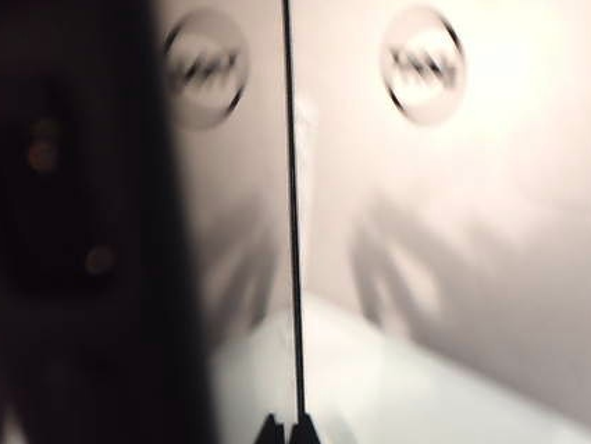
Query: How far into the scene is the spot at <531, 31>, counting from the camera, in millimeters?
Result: The spot at <531, 31> appears at a camera distance of 214 millimetres.
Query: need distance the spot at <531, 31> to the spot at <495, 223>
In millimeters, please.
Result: The distance of the spot at <531, 31> from the spot at <495, 223> is about 70 millimetres.
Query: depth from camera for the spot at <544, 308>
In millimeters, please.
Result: Along the camera's viewing axis, the spot at <544, 308> is 221 millimetres out.
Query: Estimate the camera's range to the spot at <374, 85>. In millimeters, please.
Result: The camera's distance to the spot at <374, 85> comes out to 275 millimetres.
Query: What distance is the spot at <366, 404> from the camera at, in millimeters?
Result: Along the camera's viewing axis, the spot at <366, 404> is 322 millimetres out.
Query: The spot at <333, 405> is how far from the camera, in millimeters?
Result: The z-distance from the camera to the spot at <333, 405> is 341 millimetres.
